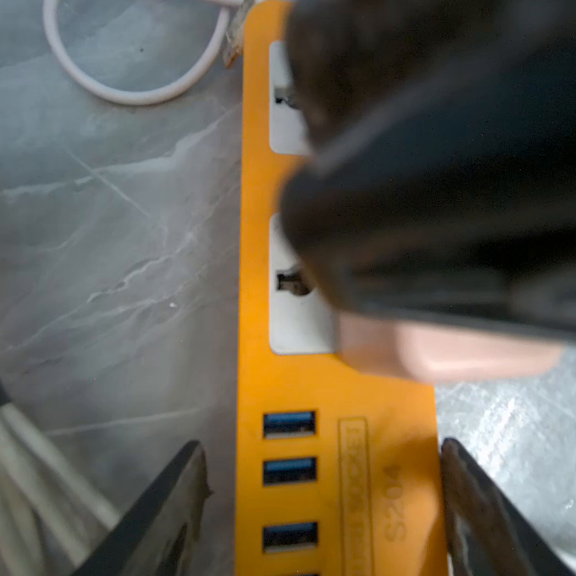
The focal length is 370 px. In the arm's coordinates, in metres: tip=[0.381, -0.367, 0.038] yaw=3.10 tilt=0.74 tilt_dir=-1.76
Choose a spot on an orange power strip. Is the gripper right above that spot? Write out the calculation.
Orange power strip: at (321, 395)
Spot straight below the gripper: (323, 458)
Offset right in the picture ≈ -0.003 m
Offset up in the picture ≈ 0.015 m
Picture right, in the arm's axes = (cos(yaw), sin(yaw)) = (cos(3.10), sin(3.10)) = (-0.999, 0.042)
Picture up, in the arm's axes = (-sin(yaw), cos(yaw)) = (-0.042, -0.999)
Move = offset right · picture right + offset up · picture up = -0.003 · (-0.999, 0.042) + 0.015 · (-0.042, -0.999) = (0.002, -0.015) m
Target = tip + move = (0.381, -0.367) + (0.002, -0.015) = (0.383, -0.382) m
Length of the move = √(0.002² + (-0.015)²) = 0.015 m
Lined up (within 0.02 m)? 0.015 < 0.02, so yes
